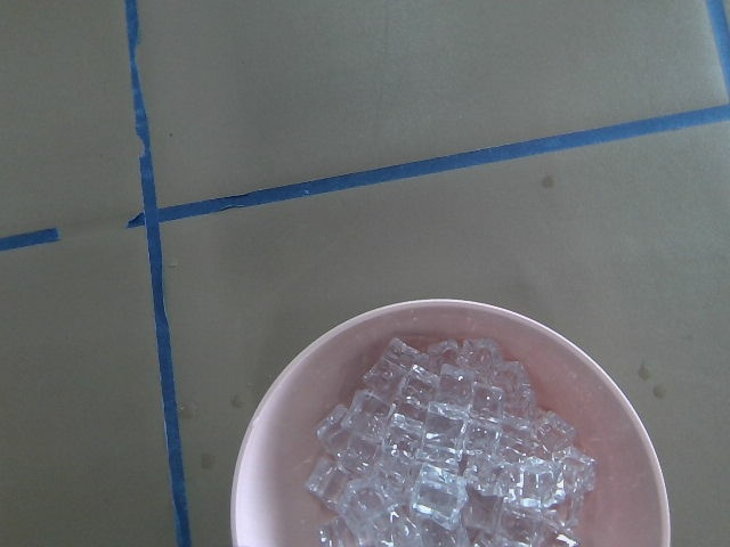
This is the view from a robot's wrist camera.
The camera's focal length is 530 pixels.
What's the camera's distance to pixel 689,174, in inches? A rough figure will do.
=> Estimated at 13 in.
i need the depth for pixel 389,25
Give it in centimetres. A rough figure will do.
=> It's roughly 37 cm from the lens.
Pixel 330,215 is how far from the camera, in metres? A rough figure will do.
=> Roughly 0.37 m from the viewpoint.
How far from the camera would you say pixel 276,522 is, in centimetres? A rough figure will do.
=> Looks like 29 cm.
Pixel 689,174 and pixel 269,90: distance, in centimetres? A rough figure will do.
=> approx 29 cm
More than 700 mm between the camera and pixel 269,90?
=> No.
